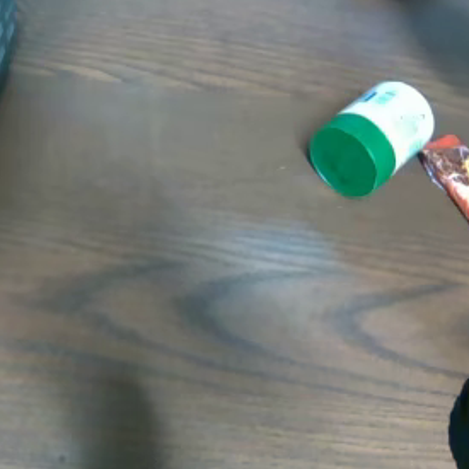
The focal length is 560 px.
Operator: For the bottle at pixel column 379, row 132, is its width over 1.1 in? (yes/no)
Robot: yes
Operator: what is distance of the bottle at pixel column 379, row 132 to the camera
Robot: 0.419 m
